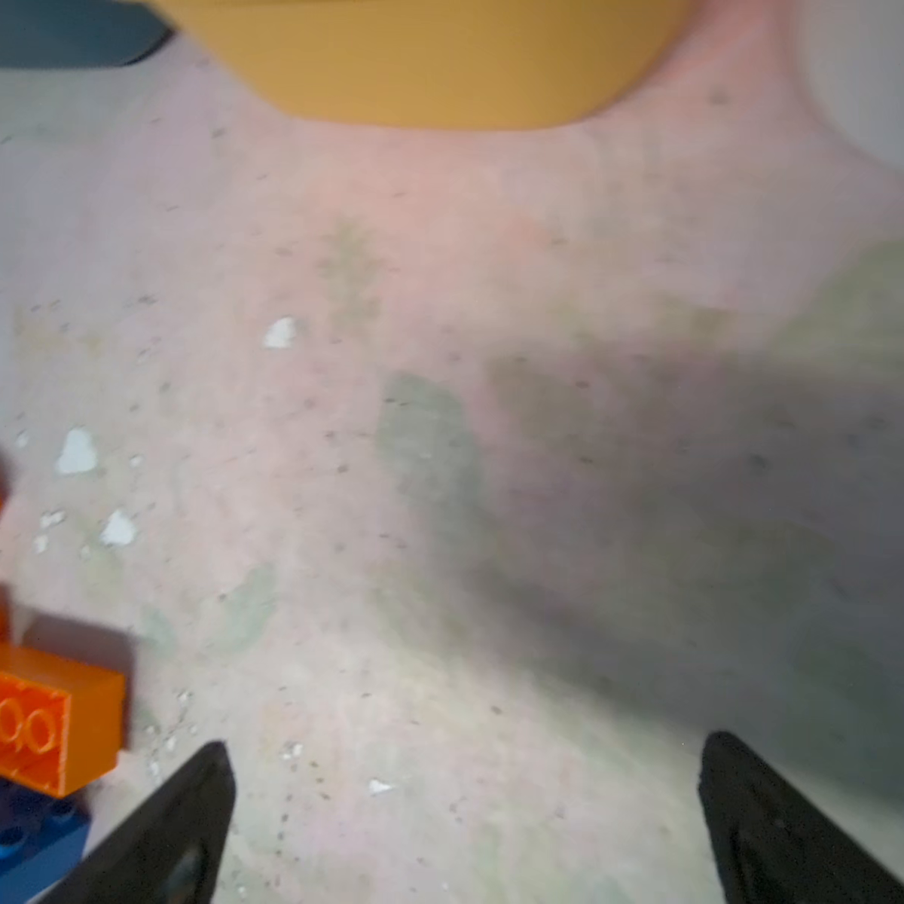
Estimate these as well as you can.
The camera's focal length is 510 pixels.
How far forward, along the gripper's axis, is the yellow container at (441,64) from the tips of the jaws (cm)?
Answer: Close to 7.5 centimetres.
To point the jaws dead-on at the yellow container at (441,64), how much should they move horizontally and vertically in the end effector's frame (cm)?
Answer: Move the gripper 0.2 centimetres left and 11.2 centimetres up.
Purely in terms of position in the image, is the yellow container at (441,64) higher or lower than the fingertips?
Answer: In the image, the yellow container at (441,64) appears higher than the fingertips.
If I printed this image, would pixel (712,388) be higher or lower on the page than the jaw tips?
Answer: In the image, pixel (712,388) appears higher than the jaw tips.
